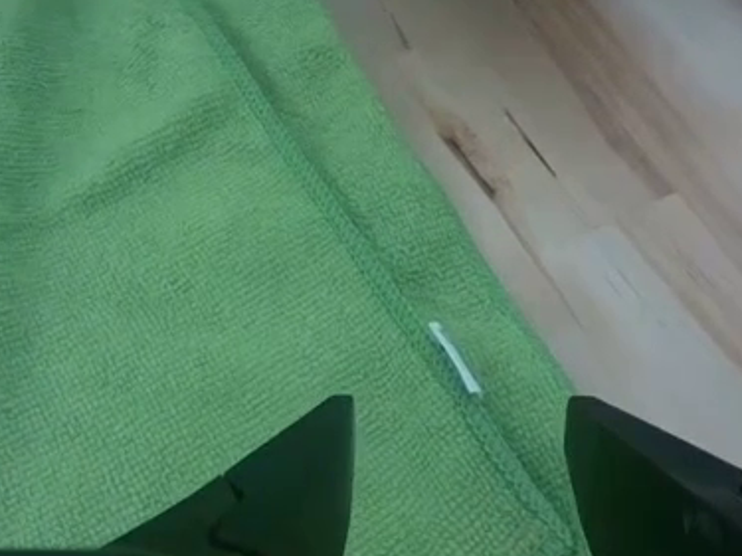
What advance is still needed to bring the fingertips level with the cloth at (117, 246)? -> 2.9 in
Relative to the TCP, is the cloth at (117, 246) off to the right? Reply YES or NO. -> NO
